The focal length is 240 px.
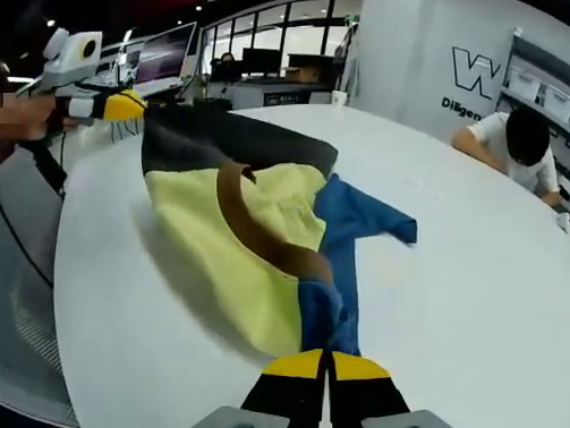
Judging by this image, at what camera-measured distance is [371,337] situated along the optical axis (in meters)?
0.148

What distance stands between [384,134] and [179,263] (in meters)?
0.431

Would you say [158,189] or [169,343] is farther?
[158,189]

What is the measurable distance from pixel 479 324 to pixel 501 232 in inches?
6.98

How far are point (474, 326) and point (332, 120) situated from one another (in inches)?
17.67

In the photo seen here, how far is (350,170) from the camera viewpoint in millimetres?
317

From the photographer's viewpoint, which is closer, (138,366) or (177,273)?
(138,366)

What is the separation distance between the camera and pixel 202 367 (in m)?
0.131

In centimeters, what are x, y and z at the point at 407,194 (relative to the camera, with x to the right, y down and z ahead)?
(15.8, -2.9, 28.3)

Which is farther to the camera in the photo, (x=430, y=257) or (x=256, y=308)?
(x=430, y=257)

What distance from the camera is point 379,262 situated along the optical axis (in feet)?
0.658

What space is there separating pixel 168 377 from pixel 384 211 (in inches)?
9.79

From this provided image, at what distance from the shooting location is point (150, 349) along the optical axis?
13.6 cm

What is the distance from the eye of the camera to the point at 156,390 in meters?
0.114

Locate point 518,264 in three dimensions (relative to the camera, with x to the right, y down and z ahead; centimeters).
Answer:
(29.8, 5.6, 19.2)

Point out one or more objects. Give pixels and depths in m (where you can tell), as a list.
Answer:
- chair (5, 300)
- white table (486, 300): 0.161 m

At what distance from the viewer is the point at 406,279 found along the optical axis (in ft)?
0.613

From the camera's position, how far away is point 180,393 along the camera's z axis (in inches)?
4.53
